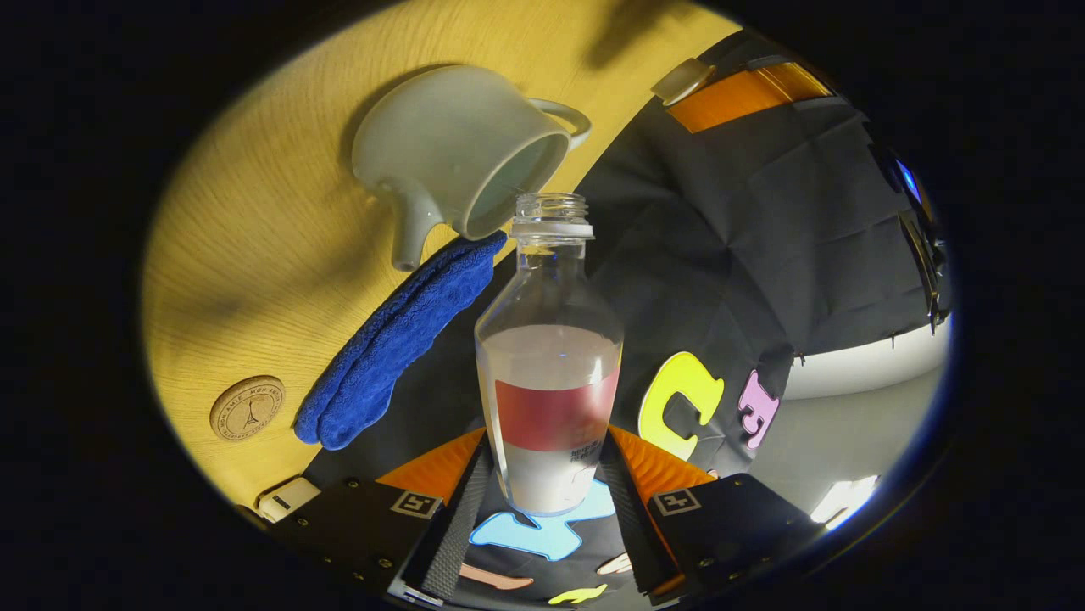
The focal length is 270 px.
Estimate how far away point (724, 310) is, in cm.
69.0
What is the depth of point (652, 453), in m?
0.09
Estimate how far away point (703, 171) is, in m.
0.53
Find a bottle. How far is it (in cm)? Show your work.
Position in the image: (548, 329)
Opposite edges: (476, 354), (620, 354)
Apparent size = 620 - 476 = 144 px
True size ~ 5.0 cm
Depth = focal length * true size / apparent size = 270 * 5.0 / 144 = 9.4 cm
